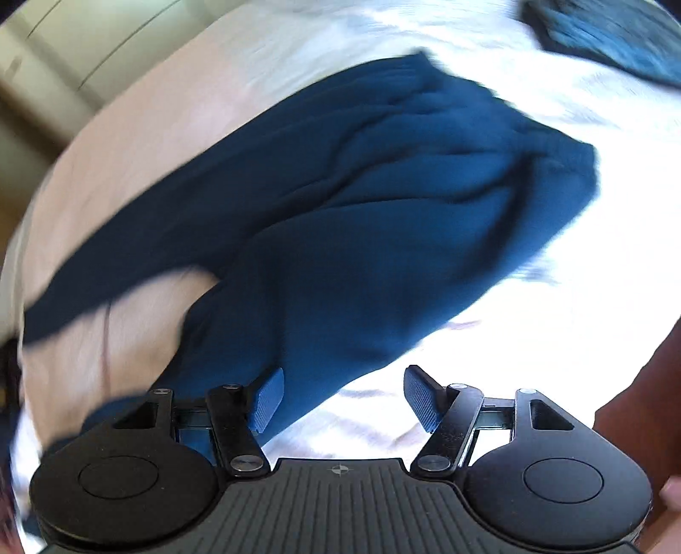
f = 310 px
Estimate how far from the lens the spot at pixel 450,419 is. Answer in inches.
~2.9 in
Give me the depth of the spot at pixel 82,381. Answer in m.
~0.314 m
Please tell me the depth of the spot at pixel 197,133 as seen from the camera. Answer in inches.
~15.7 in
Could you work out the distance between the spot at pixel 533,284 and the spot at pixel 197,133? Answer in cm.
~47.2 cm
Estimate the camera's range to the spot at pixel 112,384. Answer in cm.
~28.5 cm
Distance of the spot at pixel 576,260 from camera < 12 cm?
No
